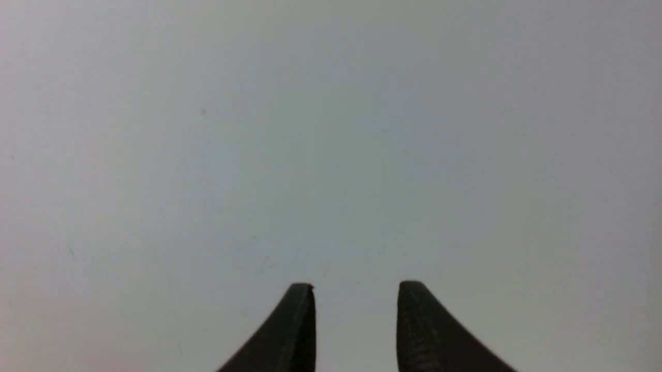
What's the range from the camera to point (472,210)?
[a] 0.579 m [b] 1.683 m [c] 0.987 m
a
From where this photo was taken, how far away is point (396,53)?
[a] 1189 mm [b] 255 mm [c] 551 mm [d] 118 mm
c
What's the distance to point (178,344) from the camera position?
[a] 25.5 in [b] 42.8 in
a
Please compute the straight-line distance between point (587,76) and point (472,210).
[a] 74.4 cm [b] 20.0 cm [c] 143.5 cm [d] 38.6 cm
b
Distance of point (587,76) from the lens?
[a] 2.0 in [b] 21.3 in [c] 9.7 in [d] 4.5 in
b
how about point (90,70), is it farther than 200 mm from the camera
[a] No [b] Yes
b
